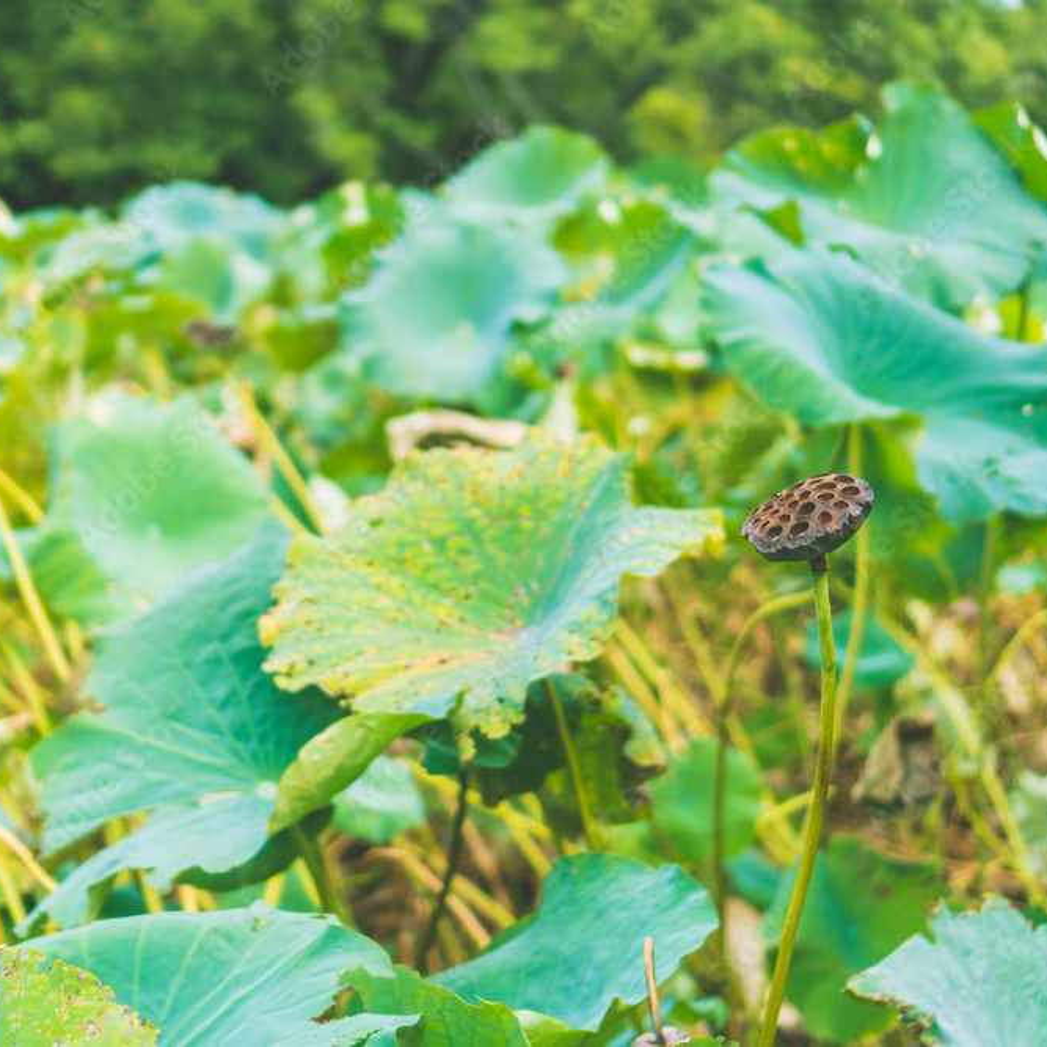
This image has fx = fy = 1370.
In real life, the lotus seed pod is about 8.9 cm long.
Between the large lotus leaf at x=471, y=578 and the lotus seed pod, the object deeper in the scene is the large lotus leaf.
